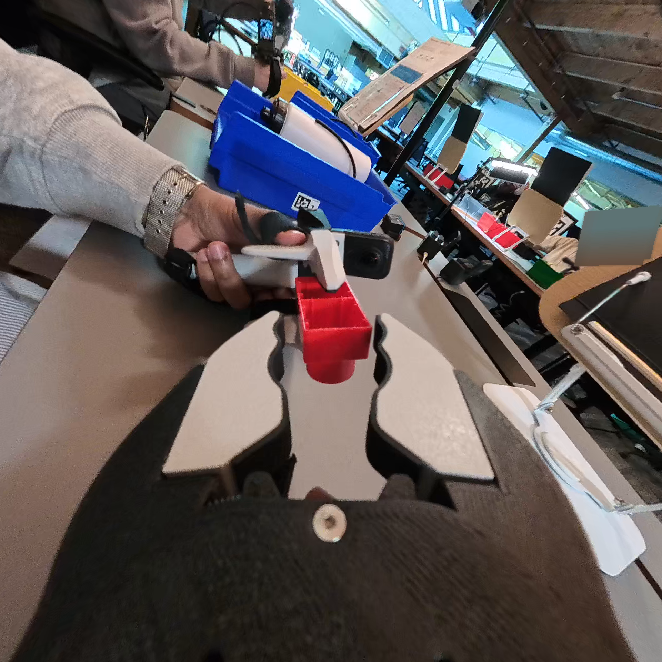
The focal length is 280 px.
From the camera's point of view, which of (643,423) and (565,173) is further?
(565,173)

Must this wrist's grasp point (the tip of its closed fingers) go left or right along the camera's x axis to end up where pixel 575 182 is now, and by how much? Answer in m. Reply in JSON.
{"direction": "right", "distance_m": 1.333}

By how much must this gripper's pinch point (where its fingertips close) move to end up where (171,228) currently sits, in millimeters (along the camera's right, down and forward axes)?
(-128, -75, 78)

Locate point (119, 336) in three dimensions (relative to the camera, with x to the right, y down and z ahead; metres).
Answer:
(-0.147, 0.004, 0.194)

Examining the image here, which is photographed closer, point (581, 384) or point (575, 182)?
point (575, 182)

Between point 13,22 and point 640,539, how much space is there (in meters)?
1.532

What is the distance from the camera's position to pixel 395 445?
0.070 meters

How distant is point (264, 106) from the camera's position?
1.609 ft

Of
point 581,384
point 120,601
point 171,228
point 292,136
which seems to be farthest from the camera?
point 581,384

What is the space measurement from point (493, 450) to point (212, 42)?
3.354 ft

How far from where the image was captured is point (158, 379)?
18.8 centimetres

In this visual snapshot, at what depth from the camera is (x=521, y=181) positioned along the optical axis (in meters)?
1.889

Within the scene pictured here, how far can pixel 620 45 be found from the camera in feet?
13.518

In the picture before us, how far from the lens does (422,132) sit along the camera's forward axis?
1.415 meters

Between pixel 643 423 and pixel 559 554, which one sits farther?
pixel 643 423

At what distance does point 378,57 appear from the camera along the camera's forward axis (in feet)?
16.031

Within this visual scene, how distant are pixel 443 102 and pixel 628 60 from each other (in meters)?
5.815

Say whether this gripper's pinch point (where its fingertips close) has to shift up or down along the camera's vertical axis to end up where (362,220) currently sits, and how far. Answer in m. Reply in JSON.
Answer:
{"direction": "up", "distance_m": 0.190}

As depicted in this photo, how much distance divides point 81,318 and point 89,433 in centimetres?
8.4

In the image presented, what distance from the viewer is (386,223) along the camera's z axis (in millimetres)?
690

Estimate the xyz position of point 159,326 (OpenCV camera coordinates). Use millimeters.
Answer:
(-133, -4, 214)

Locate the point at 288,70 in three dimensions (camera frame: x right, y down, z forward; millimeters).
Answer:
(-163, -997, 1065)

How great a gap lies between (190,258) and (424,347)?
0.673ft

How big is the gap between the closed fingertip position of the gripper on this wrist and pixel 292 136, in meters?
0.472

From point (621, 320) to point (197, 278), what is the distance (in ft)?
1.425

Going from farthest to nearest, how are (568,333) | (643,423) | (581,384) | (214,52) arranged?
(581,384) > (214,52) > (568,333) > (643,423)

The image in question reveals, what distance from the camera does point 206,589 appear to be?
0.042 m
